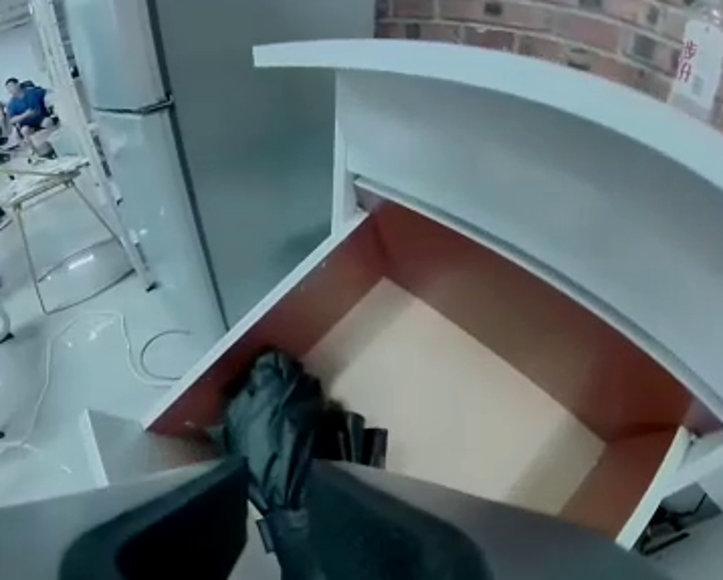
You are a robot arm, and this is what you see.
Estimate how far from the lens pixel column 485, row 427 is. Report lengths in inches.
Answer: I'd estimate 9.6 inches.
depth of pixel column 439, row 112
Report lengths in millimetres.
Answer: Close to 149 millimetres.
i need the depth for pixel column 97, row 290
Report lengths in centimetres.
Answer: Its depth is about 90.8 centimetres.
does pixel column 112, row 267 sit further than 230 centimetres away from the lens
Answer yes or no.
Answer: No.
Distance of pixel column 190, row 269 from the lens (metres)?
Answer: 0.545 metres from the camera.
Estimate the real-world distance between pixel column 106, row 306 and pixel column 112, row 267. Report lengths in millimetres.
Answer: It's about 245 millimetres.
